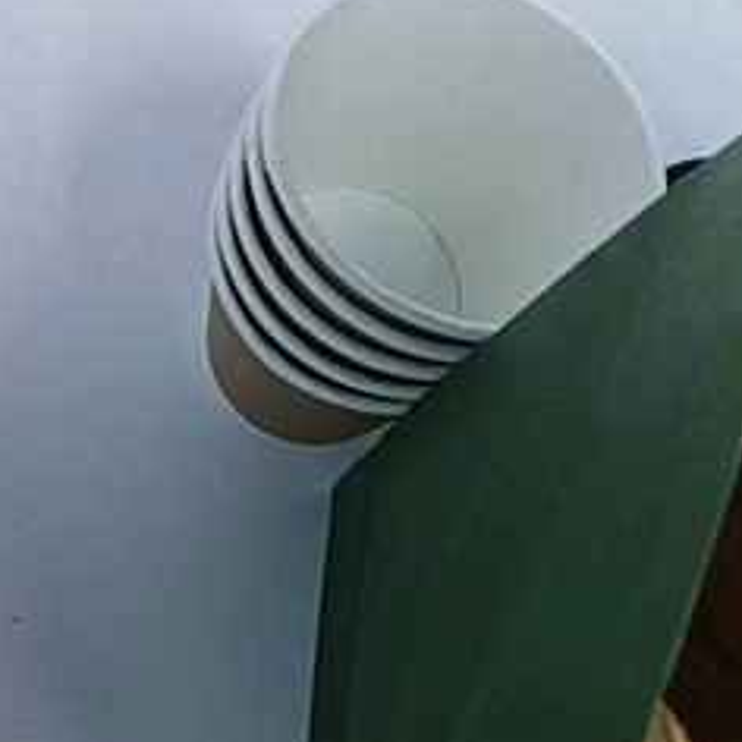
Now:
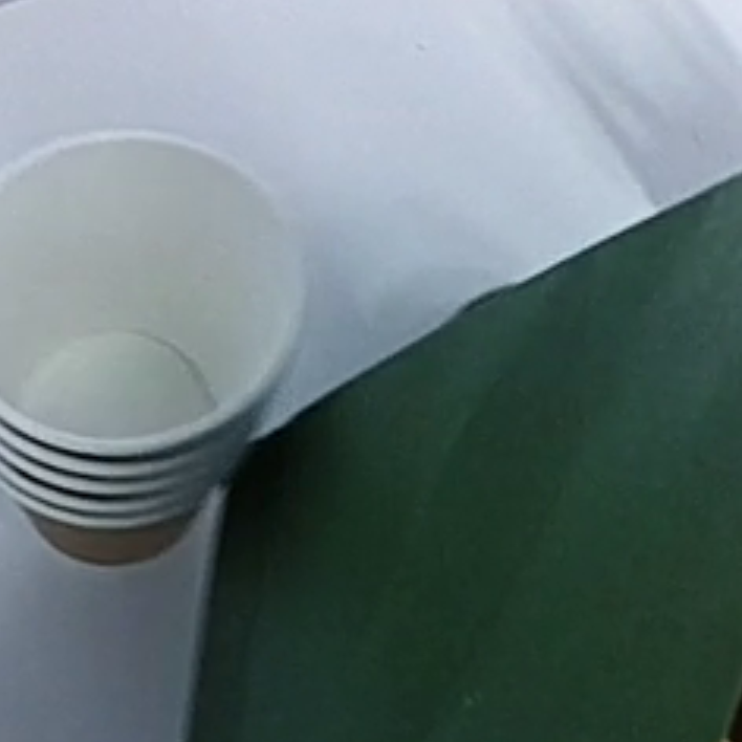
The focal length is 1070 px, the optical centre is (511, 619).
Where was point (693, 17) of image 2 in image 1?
out of view
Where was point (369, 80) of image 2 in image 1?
out of view
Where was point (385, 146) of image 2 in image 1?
out of view
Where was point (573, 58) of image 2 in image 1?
out of view
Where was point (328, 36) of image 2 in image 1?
out of view
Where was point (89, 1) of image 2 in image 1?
out of view
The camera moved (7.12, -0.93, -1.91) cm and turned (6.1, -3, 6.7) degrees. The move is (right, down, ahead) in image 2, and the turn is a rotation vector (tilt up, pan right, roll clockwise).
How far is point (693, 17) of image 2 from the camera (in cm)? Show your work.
Match in image 1: out of view, so can't triangulate
Depth by eye ≈ 51.2 cm
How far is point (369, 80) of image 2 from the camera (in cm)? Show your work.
Match in image 1: out of view, so can't triangulate
Depth by eye ≈ 43.2 cm
